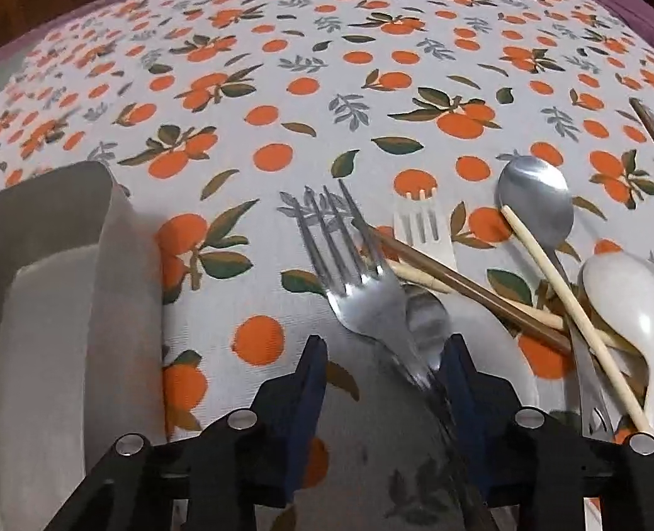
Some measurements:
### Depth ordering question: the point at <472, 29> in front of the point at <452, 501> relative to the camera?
no

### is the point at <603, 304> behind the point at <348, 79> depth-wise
no

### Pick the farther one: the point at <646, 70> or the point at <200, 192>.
point at <646, 70>

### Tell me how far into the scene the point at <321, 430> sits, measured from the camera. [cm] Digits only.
13.1

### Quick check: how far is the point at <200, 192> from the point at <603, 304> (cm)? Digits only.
20.1

